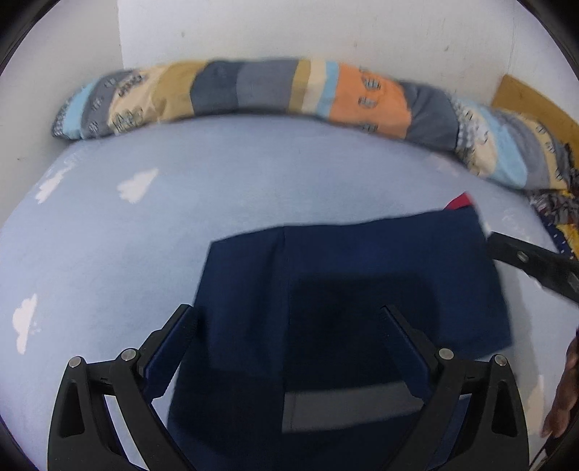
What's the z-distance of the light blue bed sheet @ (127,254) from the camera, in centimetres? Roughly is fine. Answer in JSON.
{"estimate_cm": 21}

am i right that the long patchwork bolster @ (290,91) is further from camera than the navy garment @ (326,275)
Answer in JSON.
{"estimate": true}

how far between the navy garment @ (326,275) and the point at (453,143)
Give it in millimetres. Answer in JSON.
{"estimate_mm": 476}

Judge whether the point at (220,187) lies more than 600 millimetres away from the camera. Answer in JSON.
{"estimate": false}

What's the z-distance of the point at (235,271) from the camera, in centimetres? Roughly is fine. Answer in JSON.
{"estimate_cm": 14}

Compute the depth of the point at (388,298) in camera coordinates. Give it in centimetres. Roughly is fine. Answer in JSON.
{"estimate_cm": 14}

